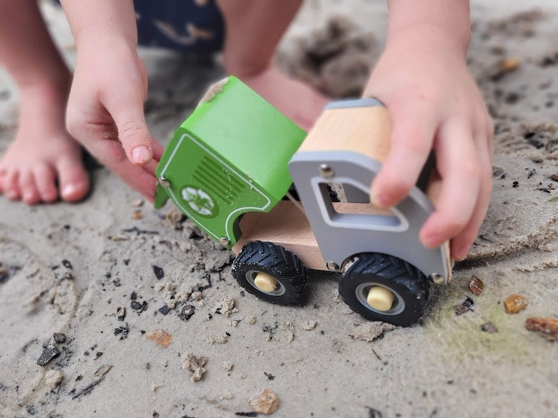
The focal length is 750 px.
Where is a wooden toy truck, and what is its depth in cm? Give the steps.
Location: (303, 201)
Edge pixels: (181, 127), (446, 282)
Size in pixels = √((446 - 181)² + (282 - 127)²) = 307 px
Real size ≈ 16.0 cm
Distance = focal length × real size / size in pixels = 750 × 16.0 / 307 = 39.1 cm
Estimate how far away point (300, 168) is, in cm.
36.3
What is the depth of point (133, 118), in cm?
41.4
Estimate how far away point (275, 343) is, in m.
0.413
